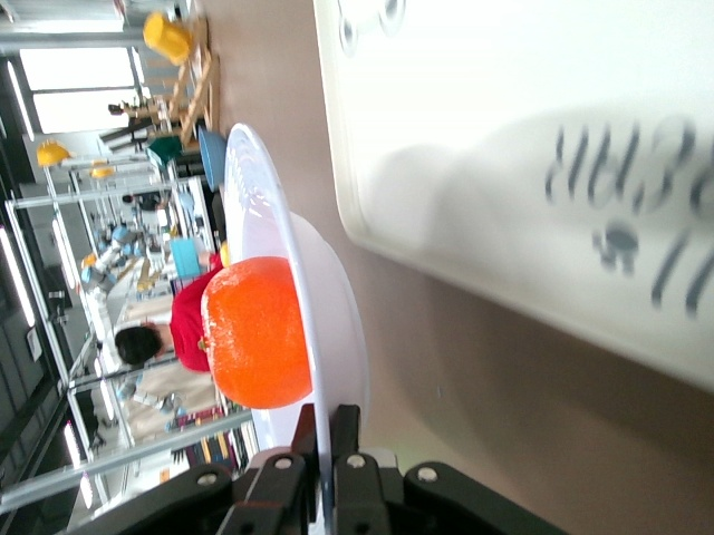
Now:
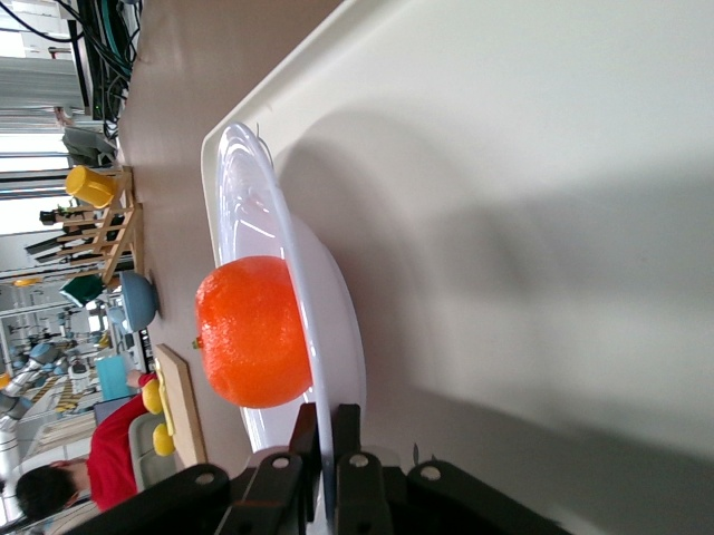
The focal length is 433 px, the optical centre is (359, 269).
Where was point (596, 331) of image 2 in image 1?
out of view
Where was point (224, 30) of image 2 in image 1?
out of view
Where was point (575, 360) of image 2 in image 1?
out of view
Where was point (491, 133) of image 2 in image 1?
out of view
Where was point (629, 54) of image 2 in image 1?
out of view
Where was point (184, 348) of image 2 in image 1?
hidden
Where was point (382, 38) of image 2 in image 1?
out of view
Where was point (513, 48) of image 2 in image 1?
out of view
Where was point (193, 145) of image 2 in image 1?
out of view
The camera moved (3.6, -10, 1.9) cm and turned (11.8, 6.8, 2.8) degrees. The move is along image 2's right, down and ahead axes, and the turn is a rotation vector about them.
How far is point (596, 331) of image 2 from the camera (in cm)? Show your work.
In image 1: out of view, so can't triangulate
Estimated depth: about 11.2 cm
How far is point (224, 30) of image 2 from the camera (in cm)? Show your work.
In image 1: out of view, so can't triangulate
Estimated depth: about 31.0 cm
